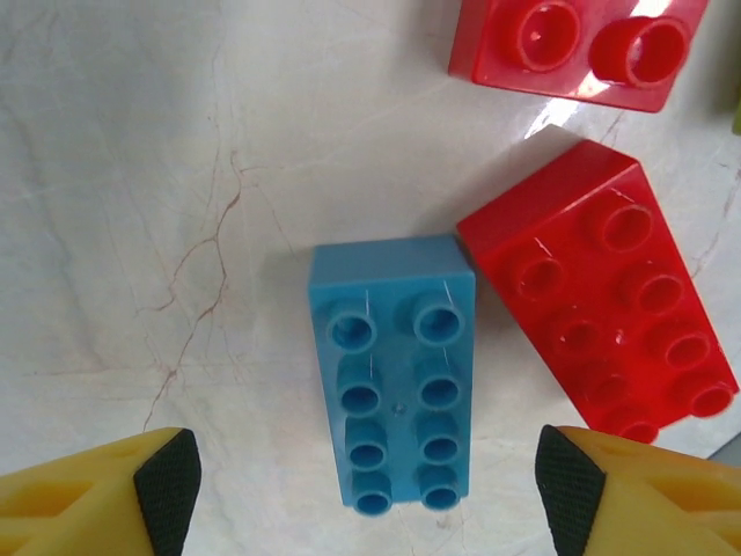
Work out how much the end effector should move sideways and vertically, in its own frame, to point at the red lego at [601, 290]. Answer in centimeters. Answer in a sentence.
Aligning the claw with the red lego at [601, 290] in the gripper's frame takes 4.4 centimeters to the right and 3.3 centimeters up.
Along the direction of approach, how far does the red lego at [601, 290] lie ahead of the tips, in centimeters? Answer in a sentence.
The axial distance from the jaws to the red lego at [601, 290] is 0.8 centimeters.
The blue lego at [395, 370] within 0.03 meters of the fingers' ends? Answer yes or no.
Yes.
